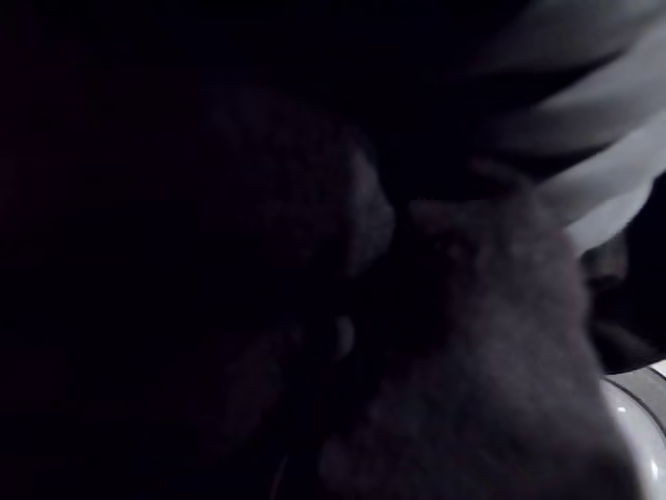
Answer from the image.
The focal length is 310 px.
Estimate how far from the lens pixel column 650, row 71 is. (in centimetres)

9.8 cm

Measure pixel column 564, row 23 to pixel column 474, row 483, straight line. (in centimetres)

12.1 cm

Let me know the depth of pixel column 564, row 23. (in centimetres)

8.3 cm

Give the 3D distance separating pixel column 586, row 23 and pixel column 54, row 75. (in centimetres)

13.2 cm

What's the distance from my viewpoint to pixel column 55, row 73? (in centimetres)

6.7 cm

How much is the distance from pixel column 13, row 166 to pixel column 55, row 73? (in centimetres)

2.2 cm

Need depth of pixel column 586, row 23 from the camera. (in centimetres)

8.3 cm

Can you tell how far pixel column 474, row 483 is from the camera? (in centimetres)

7.5 cm

